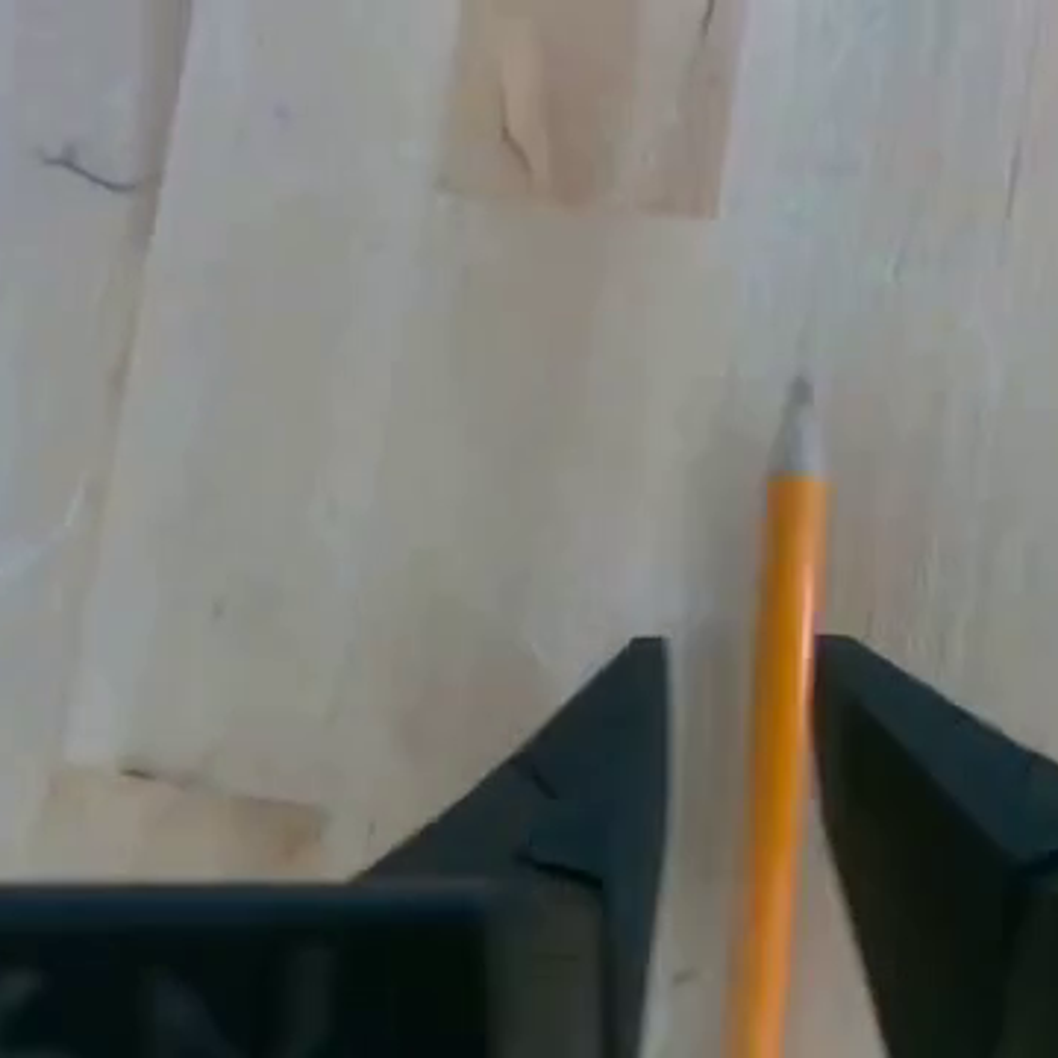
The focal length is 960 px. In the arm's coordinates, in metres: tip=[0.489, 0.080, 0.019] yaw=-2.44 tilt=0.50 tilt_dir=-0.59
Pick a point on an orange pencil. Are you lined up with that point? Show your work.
Orange pencil: pixel (783, 559)
Going straight down, the gripper lands at: (769, 684)
Gap right in the image ~ 0.002 m
Gap up in the image ~ 0.017 m
Image right, in the arm's axes = (cos(yaw), sin(yaw)) = (cos(-2.44), sin(-2.44)) = (-0.764, -0.645)
Image up, in the arm's axes = (-sin(yaw), cos(yaw)) = (0.645, -0.764)
Move = gap right * image right + gap up * image up = 0.002 * (-0.764, -0.645) + 0.017 * (0.645, -0.764) = (0.009, -0.014) m
Goal = tip + move = (0.489, 0.080) + (0.009, -0.014) = (0.498, 0.066) m
Length of the move = sqrt(0.009**2 + (-0.014)**2) = 0.017 m
Lined up (within 0.02 m)? 0.017 < 0.02, so yes
